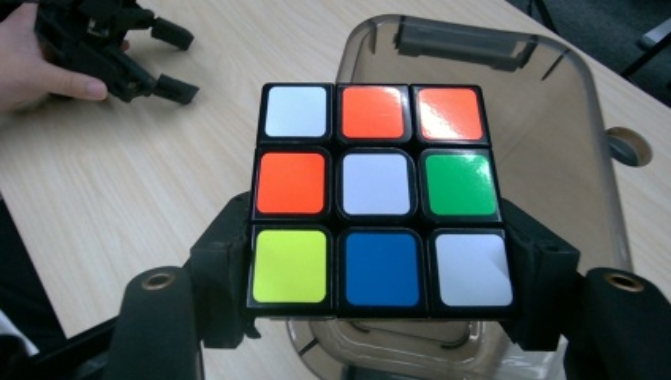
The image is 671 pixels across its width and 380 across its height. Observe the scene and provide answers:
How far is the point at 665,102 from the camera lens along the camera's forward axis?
1.211 m

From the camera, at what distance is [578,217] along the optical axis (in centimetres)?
20.6

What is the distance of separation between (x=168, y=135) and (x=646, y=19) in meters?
1.931

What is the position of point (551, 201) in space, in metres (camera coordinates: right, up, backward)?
(0.148, -0.008, -0.233)

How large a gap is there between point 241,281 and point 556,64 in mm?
264

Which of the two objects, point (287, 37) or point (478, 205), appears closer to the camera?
point (478, 205)

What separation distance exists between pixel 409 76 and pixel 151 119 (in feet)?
0.873

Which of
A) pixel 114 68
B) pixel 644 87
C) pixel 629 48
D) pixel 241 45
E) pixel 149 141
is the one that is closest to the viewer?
pixel 114 68

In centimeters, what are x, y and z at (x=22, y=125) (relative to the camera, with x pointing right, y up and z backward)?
(-32.1, 6.6, -35.2)

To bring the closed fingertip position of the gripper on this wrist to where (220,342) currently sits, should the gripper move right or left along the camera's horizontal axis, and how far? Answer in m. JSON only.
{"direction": "left", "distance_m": 0.033}

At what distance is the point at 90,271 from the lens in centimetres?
29.0

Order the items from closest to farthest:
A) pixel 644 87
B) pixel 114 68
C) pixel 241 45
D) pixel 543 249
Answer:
pixel 543 249 < pixel 114 68 < pixel 241 45 < pixel 644 87

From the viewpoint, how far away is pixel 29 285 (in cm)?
34.1

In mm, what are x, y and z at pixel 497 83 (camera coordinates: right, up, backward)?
(129, 84, -271)

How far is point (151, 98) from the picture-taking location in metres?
0.371

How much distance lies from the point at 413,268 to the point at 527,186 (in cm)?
23.4

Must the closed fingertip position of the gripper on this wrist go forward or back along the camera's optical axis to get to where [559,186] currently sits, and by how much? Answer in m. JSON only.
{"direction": "forward", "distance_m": 0.114}

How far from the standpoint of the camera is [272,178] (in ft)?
0.269

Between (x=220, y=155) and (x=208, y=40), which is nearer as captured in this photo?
(x=220, y=155)

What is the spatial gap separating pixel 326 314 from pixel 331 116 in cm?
4.8

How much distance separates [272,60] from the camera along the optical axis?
0.400m

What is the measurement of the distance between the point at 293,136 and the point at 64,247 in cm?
31.7

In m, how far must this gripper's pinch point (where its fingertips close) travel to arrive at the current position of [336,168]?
0.032

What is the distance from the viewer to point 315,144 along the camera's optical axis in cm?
8.6

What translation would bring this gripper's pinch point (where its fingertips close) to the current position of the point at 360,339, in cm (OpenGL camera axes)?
(1.1, -11.2, -15.8)

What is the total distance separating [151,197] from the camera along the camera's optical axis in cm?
32.1

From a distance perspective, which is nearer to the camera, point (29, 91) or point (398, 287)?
point (398, 287)
